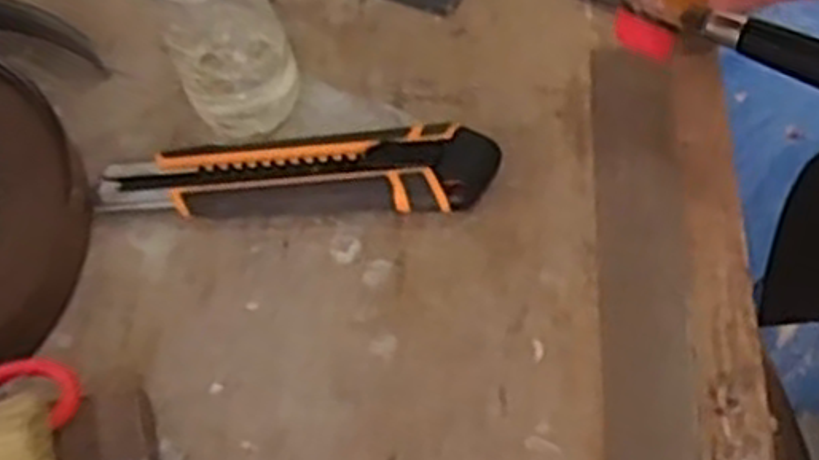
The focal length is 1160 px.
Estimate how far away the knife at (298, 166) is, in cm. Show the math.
Edges: (100, 176), (500, 166)
True span parallel to the image plane ≈ 19.6 cm
Apparent span = √((500 − 100)² + (176 − 166)²) = 400 px
Distance = focal length × true span ÷ apparent span = 1160 × 19.6 ÷ 400 = 56.8 cm
